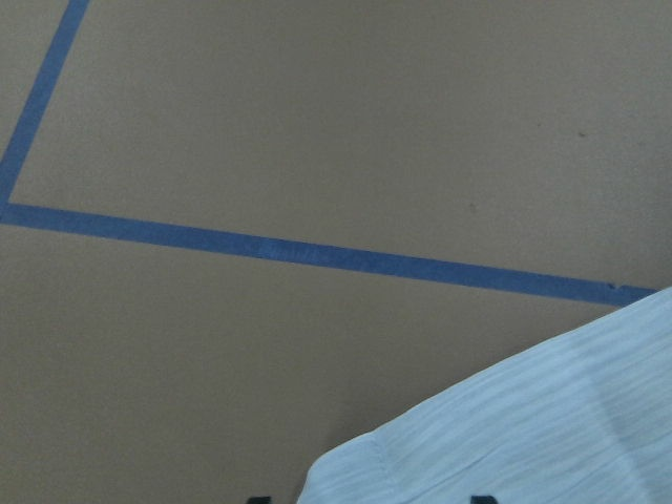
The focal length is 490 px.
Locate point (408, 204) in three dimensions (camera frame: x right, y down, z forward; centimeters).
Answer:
(3.2, -2.3, 21.9)

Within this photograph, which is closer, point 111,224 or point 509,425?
point 509,425

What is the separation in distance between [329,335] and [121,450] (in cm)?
8.7

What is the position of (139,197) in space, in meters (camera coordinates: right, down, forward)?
(-0.086, -0.025, 0.213)

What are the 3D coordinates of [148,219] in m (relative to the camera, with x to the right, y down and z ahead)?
(-0.081, -0.015, 0.210)

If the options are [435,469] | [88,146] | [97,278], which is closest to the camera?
[435,469]

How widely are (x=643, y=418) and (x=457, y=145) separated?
0.451 feet

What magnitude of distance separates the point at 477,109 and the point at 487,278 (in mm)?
88

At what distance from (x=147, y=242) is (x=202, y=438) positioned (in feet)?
0.273

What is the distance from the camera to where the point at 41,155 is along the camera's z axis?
21.8 centimetres

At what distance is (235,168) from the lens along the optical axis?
221 millimetres

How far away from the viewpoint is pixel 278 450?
0.587 feet

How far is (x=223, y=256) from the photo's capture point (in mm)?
205

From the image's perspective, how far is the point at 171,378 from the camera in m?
0.186

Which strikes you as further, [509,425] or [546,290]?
[546,290]

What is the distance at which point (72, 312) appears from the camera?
0.194 metres

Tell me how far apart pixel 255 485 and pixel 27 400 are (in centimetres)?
9.1

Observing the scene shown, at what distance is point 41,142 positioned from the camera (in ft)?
0.725

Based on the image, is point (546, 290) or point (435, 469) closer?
point (435, 469)

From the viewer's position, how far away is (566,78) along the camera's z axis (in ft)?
0.821

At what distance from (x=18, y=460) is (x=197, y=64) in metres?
0.187

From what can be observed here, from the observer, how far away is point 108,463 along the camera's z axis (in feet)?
0.574

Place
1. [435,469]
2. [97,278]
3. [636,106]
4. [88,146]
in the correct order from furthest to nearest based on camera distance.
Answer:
[636,106] → [88,146] → [97,278] → [435,469]
